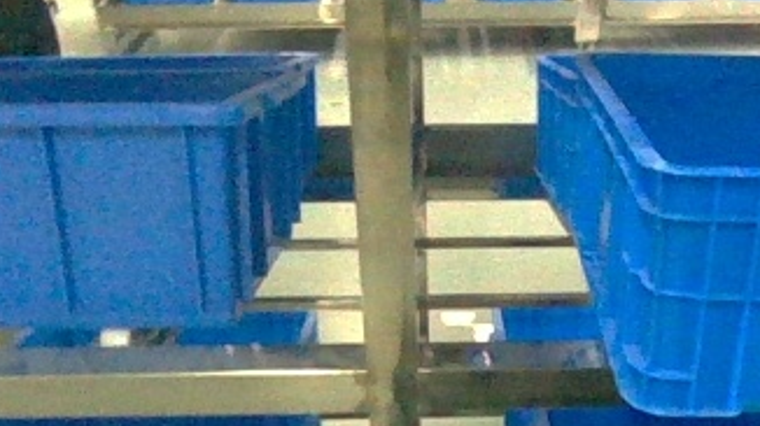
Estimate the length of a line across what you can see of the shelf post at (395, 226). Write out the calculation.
Physical size ≈ 4.2 cm
Edges: (357, 228), (420, 226)
Size in pixels = √((420 − 357)² + (228 − 226)²) = 63 px
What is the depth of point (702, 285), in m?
0.563
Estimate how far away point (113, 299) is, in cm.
72.1
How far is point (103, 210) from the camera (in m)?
0.692
